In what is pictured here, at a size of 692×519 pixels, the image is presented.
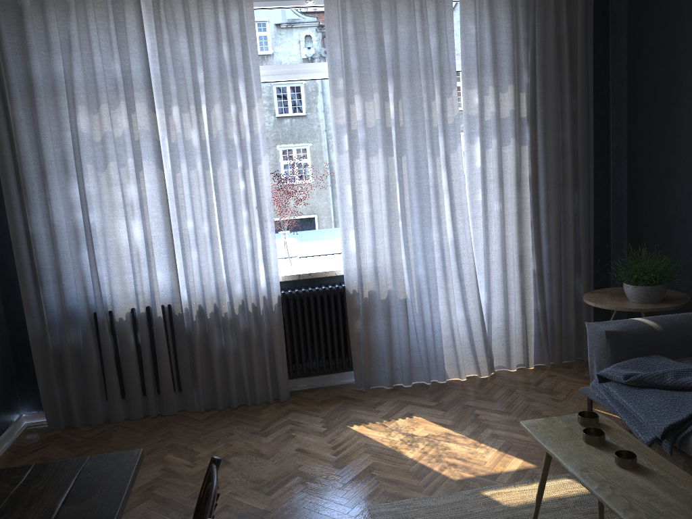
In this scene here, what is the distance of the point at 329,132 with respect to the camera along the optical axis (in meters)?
4.26

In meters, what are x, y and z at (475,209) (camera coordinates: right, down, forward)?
(0.89, -0.41, 4.10)

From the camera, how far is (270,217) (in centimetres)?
391

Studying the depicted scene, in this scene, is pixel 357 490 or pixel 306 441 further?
pixel 306 441

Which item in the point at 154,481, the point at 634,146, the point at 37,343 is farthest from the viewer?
the point at 634,146

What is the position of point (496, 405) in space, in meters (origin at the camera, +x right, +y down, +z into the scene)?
(0.93, 0.85, 3.72)

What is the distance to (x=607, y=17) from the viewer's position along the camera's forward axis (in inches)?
167

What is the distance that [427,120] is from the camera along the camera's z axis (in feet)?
13.0

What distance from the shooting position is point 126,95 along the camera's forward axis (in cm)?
362

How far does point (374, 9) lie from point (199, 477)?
297 centimetres

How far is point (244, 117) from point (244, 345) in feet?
4.85

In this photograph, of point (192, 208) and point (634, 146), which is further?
point (634, 146)

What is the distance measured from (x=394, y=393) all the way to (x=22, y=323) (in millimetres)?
2497

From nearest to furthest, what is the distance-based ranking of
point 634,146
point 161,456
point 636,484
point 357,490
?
point 636,484 → point 357,490 → point 161,456 → point 634,146

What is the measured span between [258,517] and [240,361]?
54.5 inches

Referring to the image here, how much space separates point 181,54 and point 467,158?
1.95m

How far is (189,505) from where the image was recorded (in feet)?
9.38

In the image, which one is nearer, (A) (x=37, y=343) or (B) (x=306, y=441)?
(B) (x=306, y=441)

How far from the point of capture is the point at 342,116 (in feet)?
12.7

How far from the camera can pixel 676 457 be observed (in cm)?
294

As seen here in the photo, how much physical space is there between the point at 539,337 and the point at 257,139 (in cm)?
242

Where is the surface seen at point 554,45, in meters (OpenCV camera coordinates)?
(1.39, -1.48, 3.98)

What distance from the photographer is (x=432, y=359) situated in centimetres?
421
